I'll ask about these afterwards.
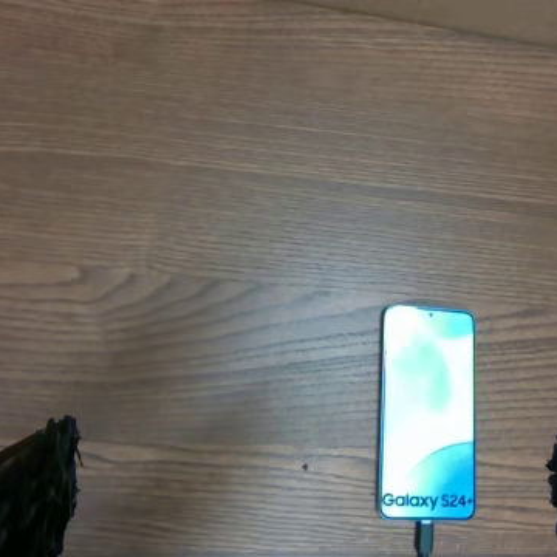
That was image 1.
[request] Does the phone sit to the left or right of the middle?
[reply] right
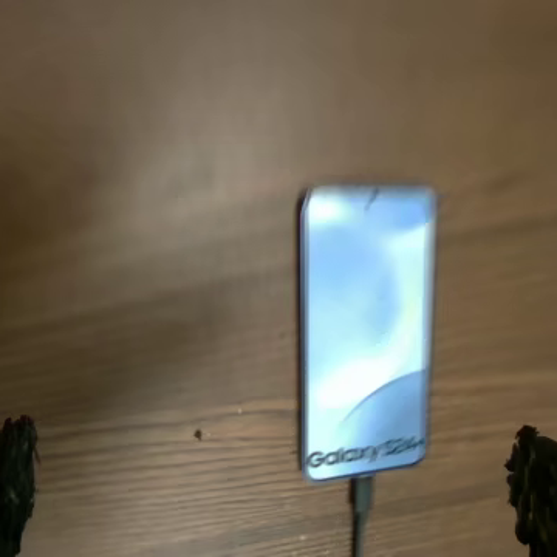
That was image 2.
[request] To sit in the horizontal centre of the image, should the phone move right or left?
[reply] left
